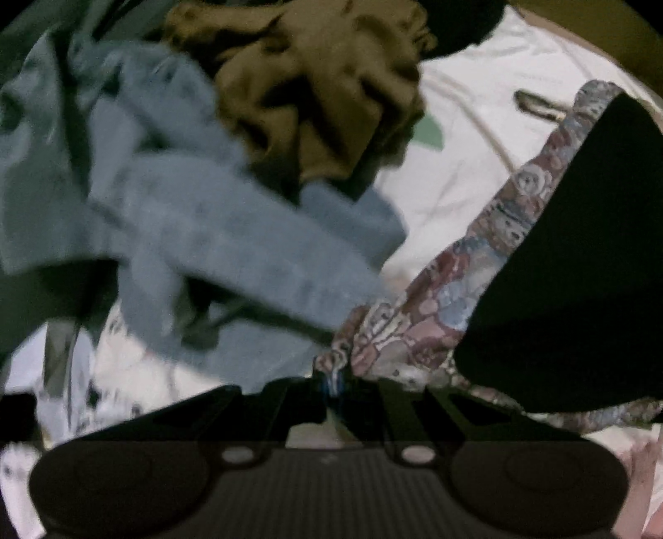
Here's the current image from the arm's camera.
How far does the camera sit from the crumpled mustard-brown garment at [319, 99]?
Approximately 17.2 centimetres.
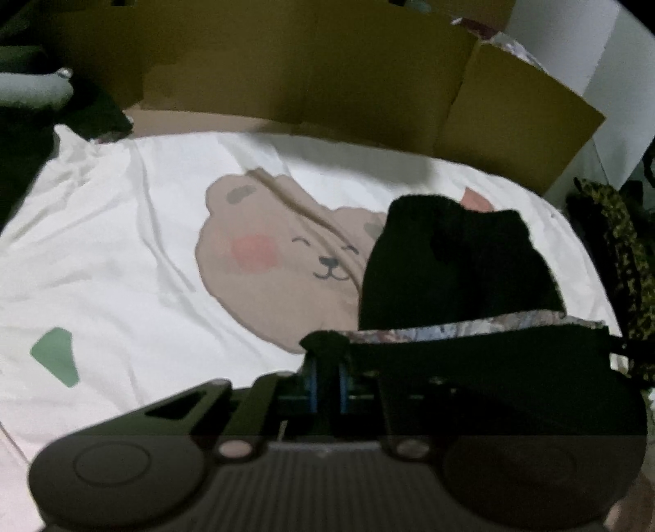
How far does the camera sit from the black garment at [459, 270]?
Approximately 21.7 centimetres.
